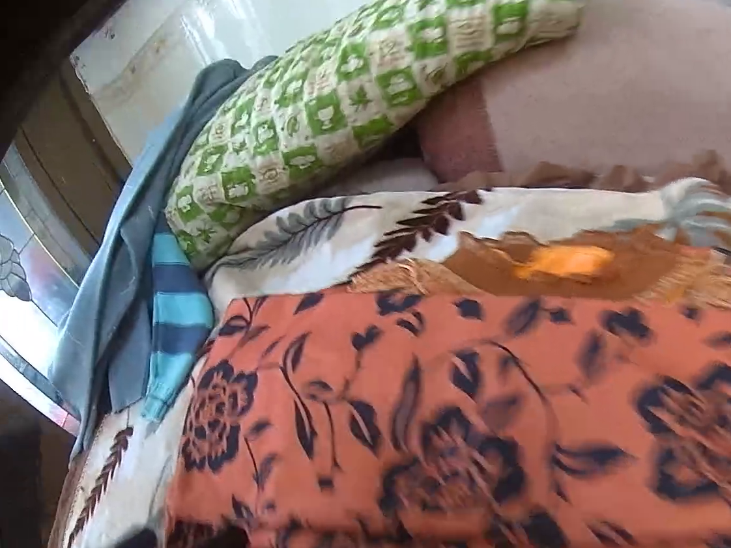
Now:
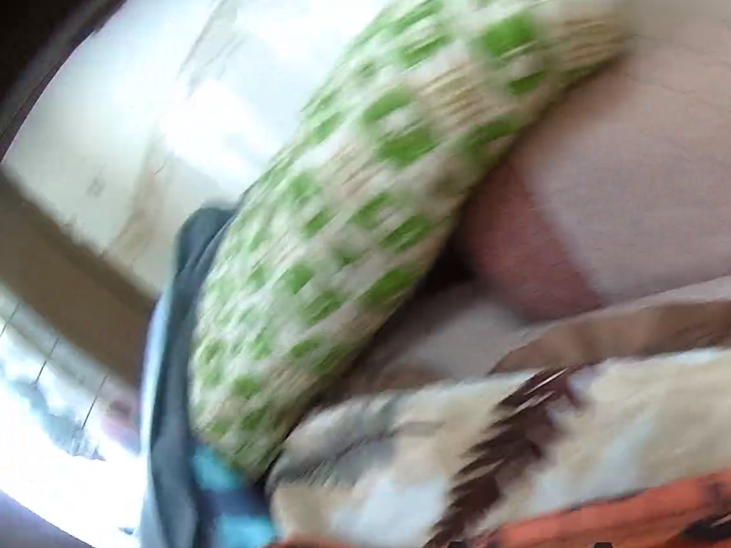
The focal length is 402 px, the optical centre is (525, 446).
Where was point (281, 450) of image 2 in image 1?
[231, 245]
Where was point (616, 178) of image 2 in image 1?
[538, 102]
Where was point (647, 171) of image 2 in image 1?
[558, 103]
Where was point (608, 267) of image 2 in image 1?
[514, 155]
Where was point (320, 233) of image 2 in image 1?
[348, 81]
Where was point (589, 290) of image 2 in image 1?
[498, 169]
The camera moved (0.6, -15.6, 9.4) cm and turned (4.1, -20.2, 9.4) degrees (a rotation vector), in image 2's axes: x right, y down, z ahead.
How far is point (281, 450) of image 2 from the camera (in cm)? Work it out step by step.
Match in image 1: (231, 245)
Lens distortion: too large to triangulate
Depth ~ 34.5 cm
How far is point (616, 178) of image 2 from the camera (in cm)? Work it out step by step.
Match in image 1: (538, 102)
Lens distortion: too large to triangulate
Depth ~ 19.7 cm
